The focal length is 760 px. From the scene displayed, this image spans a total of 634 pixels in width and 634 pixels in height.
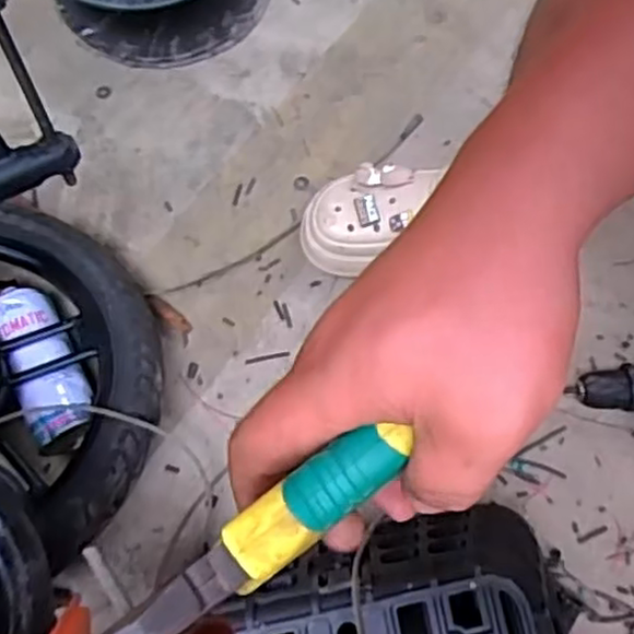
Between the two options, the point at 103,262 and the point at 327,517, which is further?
the point at 103,262

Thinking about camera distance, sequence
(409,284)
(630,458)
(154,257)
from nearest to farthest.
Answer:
(409,284) → (630,458) → (154,257)

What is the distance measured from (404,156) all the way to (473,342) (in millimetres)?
718

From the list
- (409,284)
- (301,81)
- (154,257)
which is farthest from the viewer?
(301,81)

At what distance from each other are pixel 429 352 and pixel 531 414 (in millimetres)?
33

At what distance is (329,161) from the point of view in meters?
0.890

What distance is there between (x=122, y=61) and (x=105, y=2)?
102 millimetres

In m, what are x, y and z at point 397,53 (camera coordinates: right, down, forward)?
(0.104, -0.343, 0.953)

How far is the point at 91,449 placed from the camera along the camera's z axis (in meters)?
0.697

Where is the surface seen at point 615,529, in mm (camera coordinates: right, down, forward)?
(296, 209, 745)

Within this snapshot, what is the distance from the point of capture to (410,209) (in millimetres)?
772

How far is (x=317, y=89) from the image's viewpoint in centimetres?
93.3

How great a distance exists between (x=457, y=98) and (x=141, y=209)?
40.4 centimetres

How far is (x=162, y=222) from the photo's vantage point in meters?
0.878

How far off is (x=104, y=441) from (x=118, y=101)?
0.451m

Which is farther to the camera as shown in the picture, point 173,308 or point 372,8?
point 372,8

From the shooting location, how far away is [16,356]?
0.757 m

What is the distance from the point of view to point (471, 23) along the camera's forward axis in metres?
0.976

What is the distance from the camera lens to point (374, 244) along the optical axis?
78.3 centimetres

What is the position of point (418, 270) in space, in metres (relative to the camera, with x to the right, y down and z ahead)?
(0.029, -0.014, 0.216)

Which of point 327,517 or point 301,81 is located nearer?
point 327,517

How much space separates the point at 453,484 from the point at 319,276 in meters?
0.626

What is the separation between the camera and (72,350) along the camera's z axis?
77.2 cm
